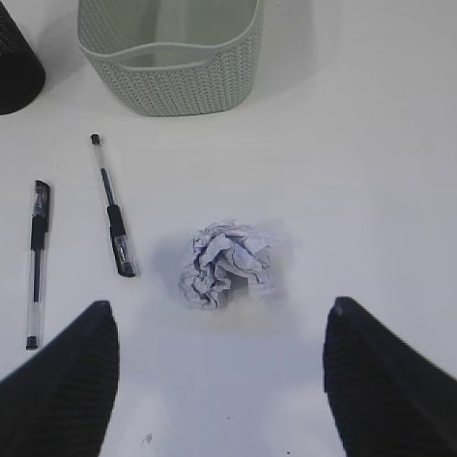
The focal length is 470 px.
Q1. distance gripper fingertips→the paper located at (228,264) (mm)?
A1. 211

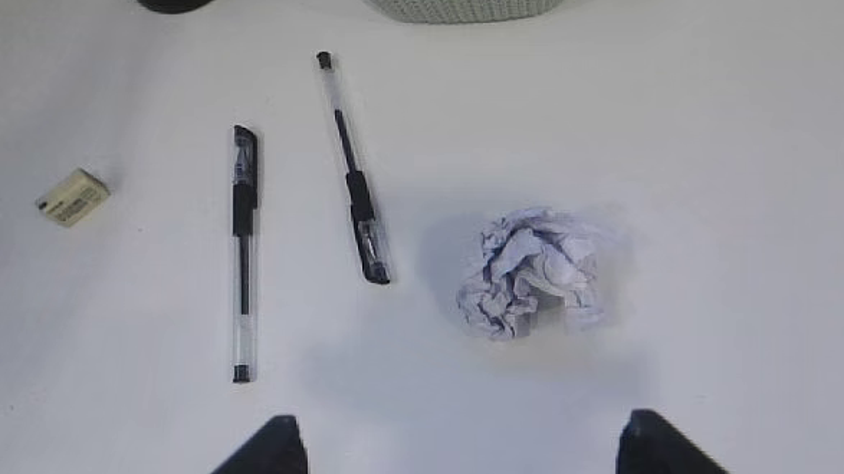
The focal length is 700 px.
Q2. distance gripper fingertips→the waste paper located at (531,273) (mm)?
A2. 206

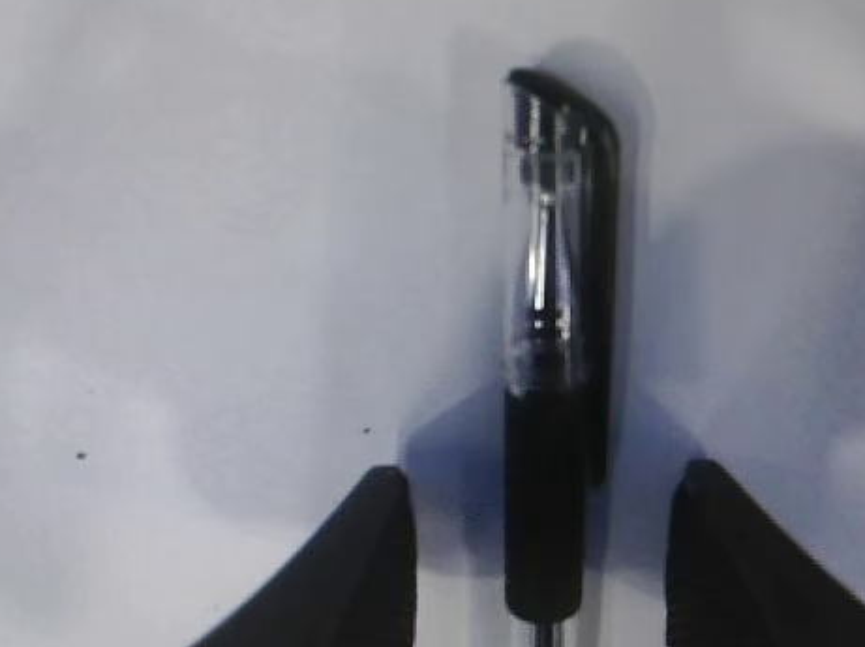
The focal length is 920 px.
Q3. distance gripper fingertips→the black cap located at (548,353) (mm)?
A3. 25

